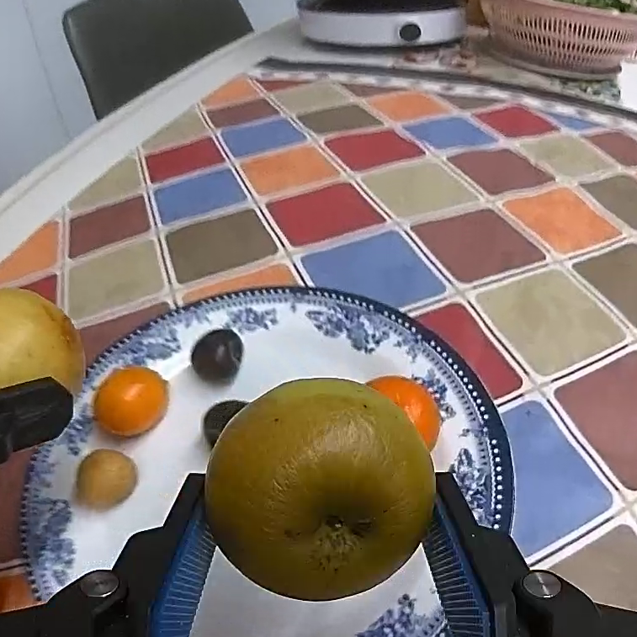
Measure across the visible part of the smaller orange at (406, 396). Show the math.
Actual span ≈ 3.1 cm
Edge pixels: (386, 375), (439, 431)
Apparent span = √((439 - 386)² + (431 - 375)²) = 77 px
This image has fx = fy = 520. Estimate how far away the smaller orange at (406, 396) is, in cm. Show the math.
Depth = focal length · actual span / apparent span = 520 · 3.1 / 77 = 20.9 cm
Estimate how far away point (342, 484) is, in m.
0.097
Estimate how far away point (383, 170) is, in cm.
38.7
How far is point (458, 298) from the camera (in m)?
0.285
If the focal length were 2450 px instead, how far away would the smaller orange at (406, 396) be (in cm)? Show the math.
Depth = focal length · actual span / apparent span = 2450 · 3.1 / 77 = 98.6 cm
